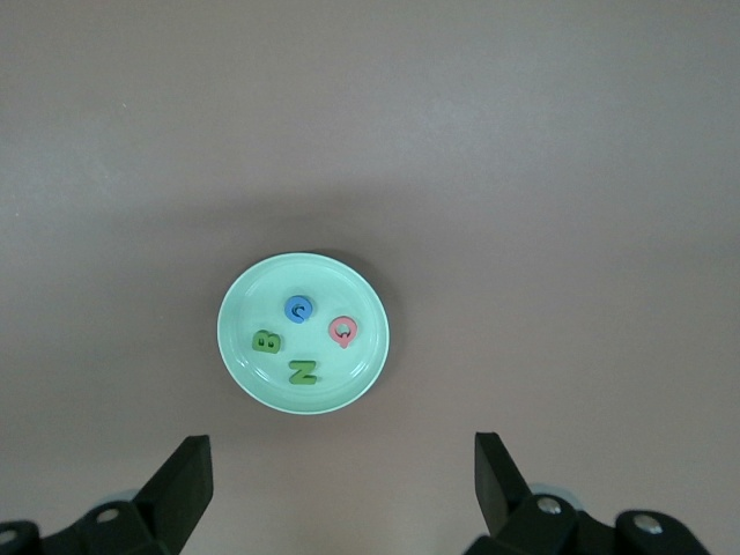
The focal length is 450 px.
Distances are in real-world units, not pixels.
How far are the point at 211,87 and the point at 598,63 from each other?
40.8 centimetres

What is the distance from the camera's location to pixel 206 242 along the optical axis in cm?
51.8

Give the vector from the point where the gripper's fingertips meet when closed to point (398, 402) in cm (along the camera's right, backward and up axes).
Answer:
(4.3, -39.7, -9.5)

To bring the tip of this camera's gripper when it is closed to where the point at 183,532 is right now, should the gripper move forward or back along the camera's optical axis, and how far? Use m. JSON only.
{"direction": "back", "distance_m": 0.038}

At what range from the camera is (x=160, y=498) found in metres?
0.113

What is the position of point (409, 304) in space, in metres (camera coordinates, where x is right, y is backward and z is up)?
(0.044, -0.529, -0.030)

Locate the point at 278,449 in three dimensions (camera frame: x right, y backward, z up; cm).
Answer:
(-12.3, -58.1, -22.1)

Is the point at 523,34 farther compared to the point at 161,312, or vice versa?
the point at 161,312

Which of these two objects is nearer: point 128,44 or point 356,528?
point 128,44

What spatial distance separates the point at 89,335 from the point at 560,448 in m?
0.609

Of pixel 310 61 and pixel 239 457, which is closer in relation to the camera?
pixel 310 61

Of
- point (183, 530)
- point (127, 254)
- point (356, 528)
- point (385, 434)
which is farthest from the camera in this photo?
point (356, 528)

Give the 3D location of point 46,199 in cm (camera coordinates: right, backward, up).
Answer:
(-37.5, -51.0, 9.2)

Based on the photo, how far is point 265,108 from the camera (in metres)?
0.480

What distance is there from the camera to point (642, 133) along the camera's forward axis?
18.70 inches

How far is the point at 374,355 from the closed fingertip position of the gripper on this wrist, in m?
0.372

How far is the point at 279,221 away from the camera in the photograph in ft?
1.672

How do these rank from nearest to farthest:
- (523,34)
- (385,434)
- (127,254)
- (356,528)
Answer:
(523,34)
(127,254)
(385,434)
(356,528)

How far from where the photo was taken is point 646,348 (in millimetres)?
535

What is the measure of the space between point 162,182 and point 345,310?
253 millimetres

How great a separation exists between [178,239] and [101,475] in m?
0.352

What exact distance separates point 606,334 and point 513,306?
0.388ft

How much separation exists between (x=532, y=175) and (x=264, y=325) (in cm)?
35.3

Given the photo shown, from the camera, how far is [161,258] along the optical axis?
524 millimetres

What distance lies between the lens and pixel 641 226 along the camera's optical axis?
1.637ft

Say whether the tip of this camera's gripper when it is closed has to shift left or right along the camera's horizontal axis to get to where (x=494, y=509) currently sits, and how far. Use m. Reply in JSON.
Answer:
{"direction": "right", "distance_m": 0.044}

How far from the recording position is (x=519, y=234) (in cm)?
50.5
